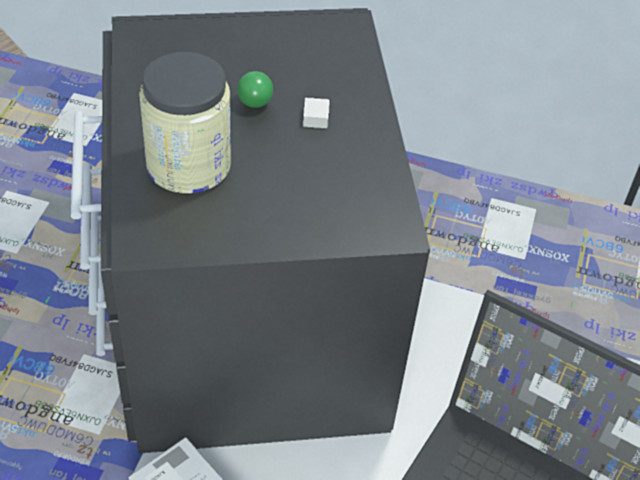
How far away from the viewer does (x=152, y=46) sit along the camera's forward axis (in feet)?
4.152

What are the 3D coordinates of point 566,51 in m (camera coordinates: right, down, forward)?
(0.717, -0.548, 3.113)

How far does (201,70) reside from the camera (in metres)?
1.055

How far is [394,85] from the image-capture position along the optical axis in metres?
2.975

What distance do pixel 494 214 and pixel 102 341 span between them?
0.615 metres

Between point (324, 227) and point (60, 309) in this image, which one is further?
point (60, 309)

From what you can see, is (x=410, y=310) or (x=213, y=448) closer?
(x=410, y=310)

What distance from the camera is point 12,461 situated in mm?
1297

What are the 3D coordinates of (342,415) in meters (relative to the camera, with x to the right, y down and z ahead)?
(0.027, 0.213, 1.302)

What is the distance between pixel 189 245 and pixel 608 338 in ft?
2.199

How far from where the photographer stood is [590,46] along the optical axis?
3.134 m

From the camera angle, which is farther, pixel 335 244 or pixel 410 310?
pixel 410 310

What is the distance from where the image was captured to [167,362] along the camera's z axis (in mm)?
1170

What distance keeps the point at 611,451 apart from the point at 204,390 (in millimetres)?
481

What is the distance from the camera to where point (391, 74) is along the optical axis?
9.859 ft

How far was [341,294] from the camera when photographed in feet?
3.660

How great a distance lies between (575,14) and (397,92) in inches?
26.67
